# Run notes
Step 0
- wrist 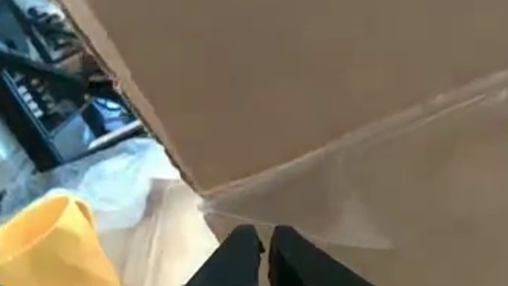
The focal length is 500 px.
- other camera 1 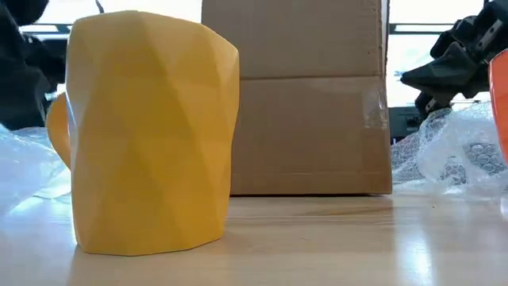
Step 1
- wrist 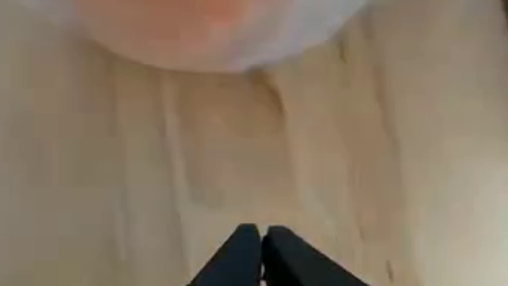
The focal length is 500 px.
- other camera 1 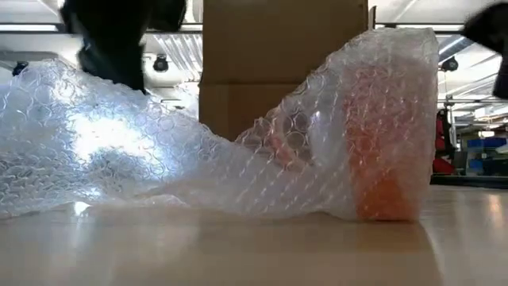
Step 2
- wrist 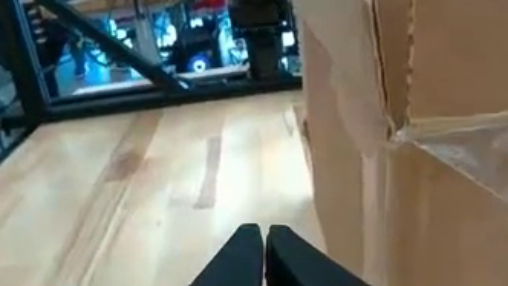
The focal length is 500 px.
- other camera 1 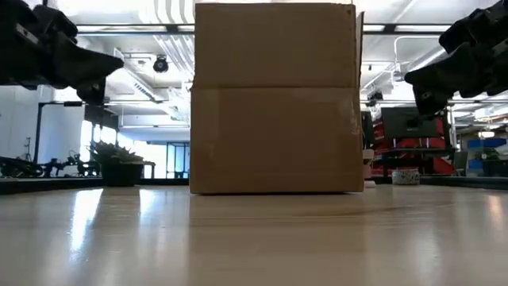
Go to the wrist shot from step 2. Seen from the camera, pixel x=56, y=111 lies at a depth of 711 mm.
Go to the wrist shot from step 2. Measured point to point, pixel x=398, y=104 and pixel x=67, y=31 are 613 mm apart.
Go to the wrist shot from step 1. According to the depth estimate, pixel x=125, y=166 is 194 mm from the camera.
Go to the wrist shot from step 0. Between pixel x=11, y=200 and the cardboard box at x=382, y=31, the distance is 656 mm.
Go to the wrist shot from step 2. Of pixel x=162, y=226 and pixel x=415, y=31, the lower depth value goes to pixel x=415, y=31.
